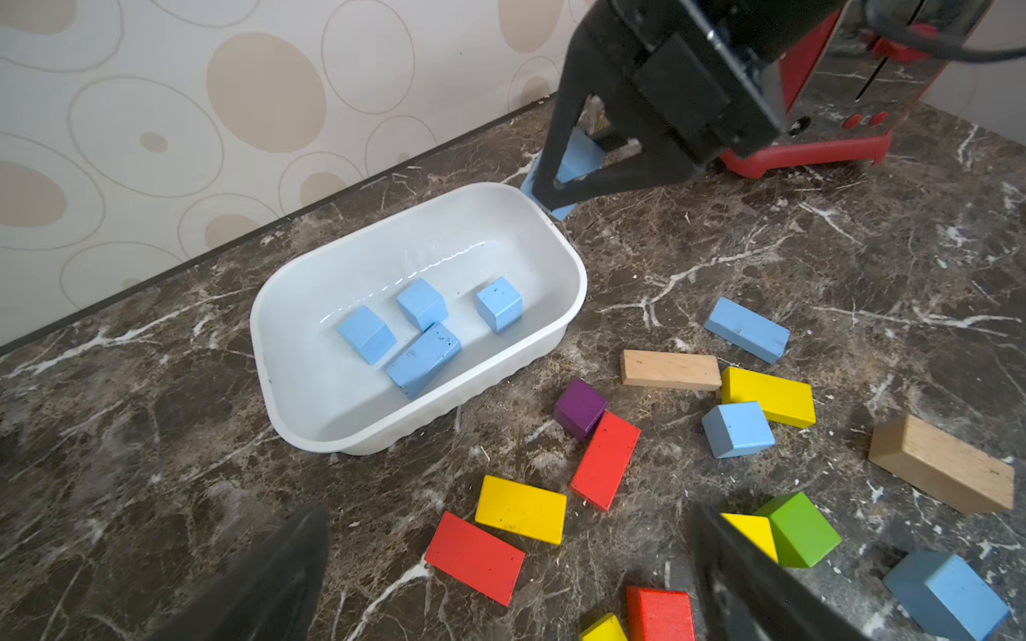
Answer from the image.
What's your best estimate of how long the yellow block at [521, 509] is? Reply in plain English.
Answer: The longest measurement of the yellow block at [521, 509] is around 5.9 cm.
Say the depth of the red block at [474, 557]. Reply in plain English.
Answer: From the viewpoint of this photo, the red block at [474, 557] is 23.3 cm away.
